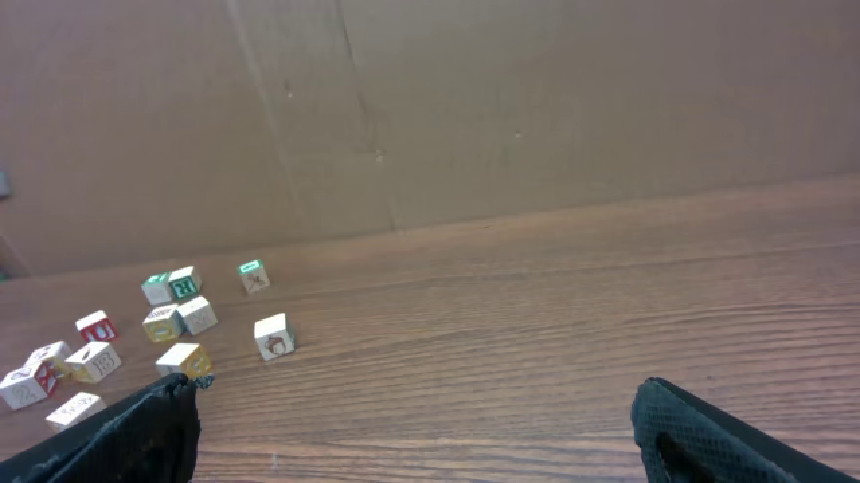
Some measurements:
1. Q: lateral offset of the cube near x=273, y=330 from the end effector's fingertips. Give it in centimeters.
left by 14.9
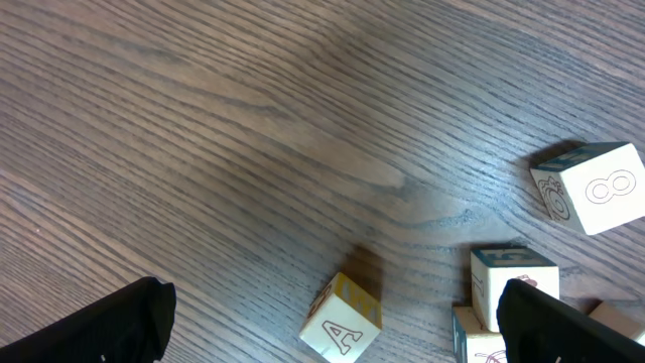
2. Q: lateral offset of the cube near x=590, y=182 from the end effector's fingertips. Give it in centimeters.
right by 11.3
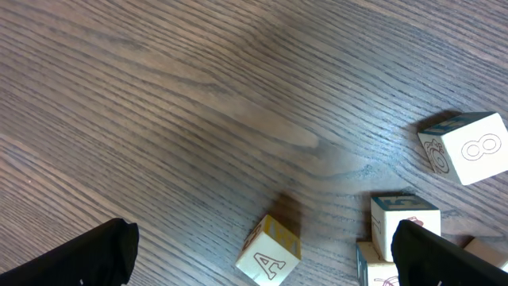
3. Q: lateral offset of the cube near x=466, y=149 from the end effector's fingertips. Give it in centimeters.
right by 11.4
